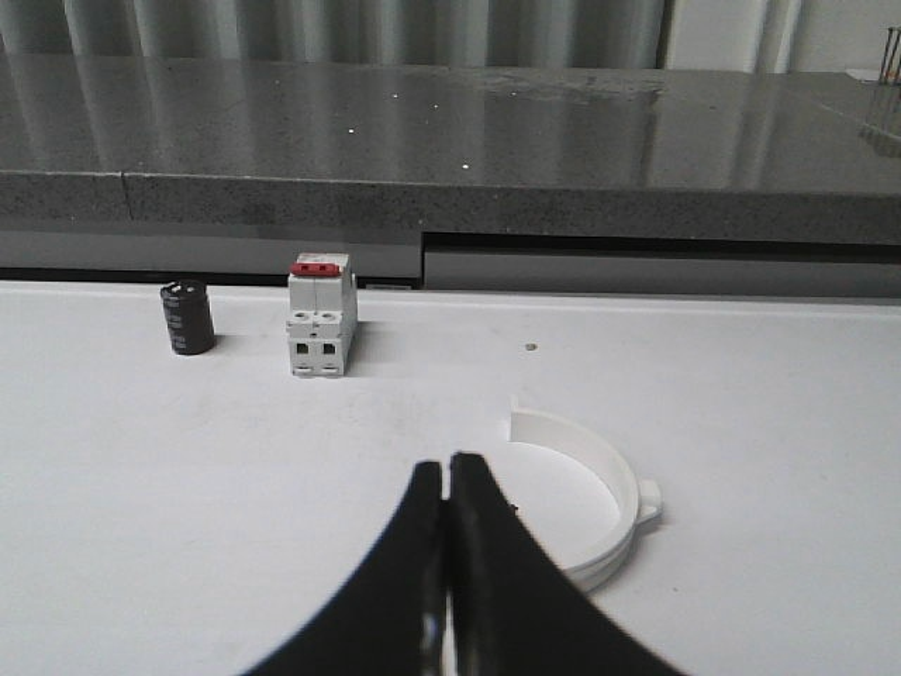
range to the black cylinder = 48 centimetres
